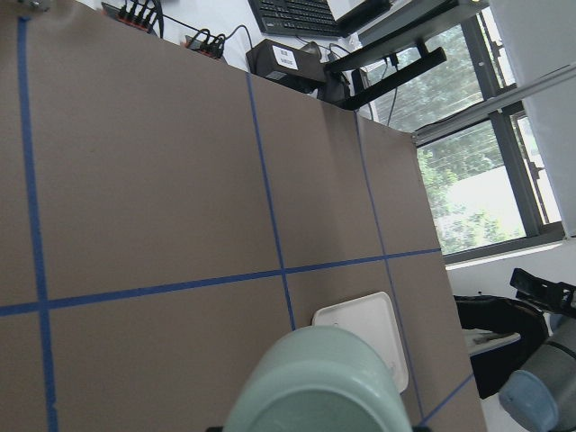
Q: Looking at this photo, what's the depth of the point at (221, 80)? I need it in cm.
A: 75.8 centimetres
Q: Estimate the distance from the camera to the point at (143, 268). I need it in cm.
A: 54.3 centimetres
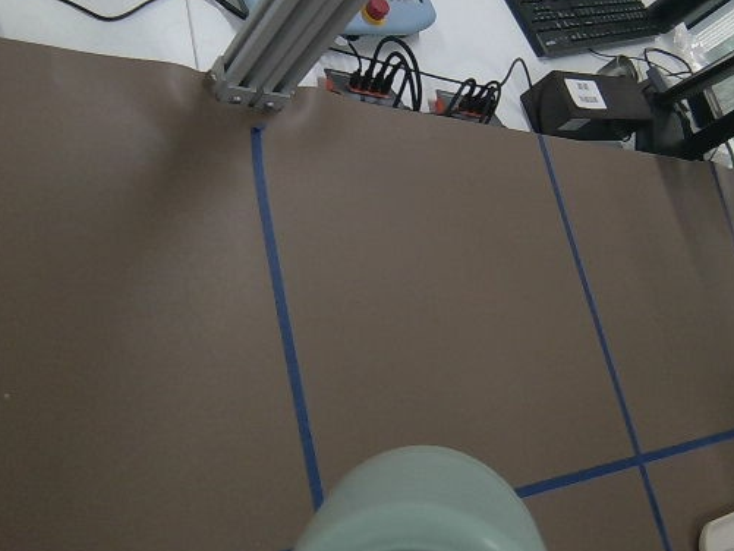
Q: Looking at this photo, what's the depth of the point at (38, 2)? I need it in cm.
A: 64.6 centimetres
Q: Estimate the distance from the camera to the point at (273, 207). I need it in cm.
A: 57.8 centimetres
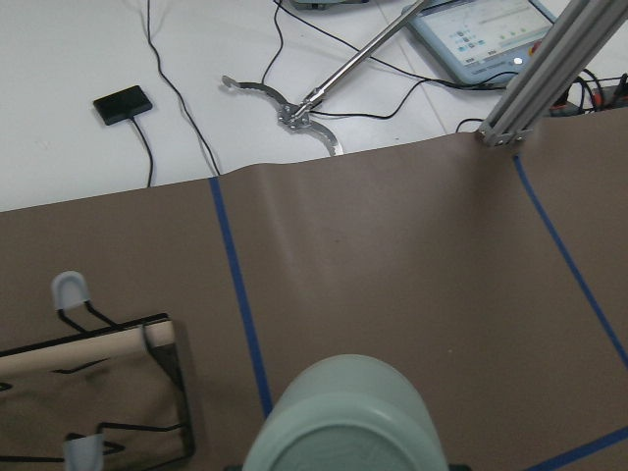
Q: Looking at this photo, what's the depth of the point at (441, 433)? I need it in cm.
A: 44.7 centimetres
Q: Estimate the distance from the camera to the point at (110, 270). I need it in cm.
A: 46.9 centimetres
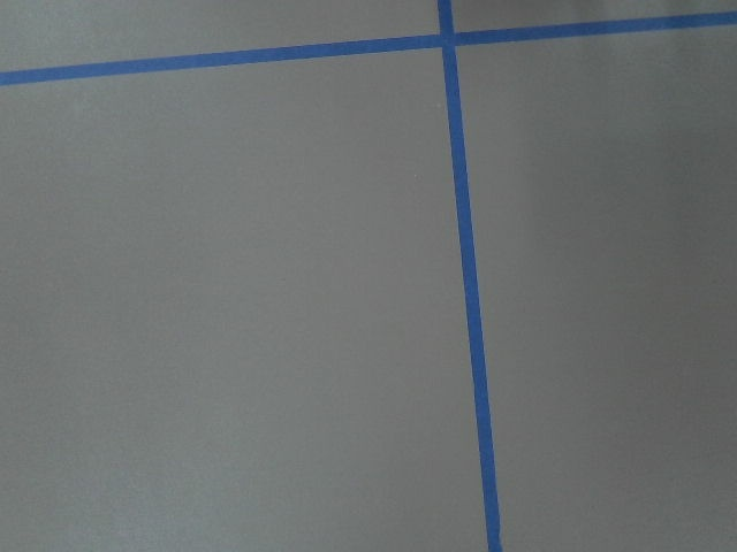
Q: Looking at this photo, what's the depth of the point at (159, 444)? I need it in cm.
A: 39.2 centimetres
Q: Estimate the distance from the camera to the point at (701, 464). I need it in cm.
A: 38.9 centimetres
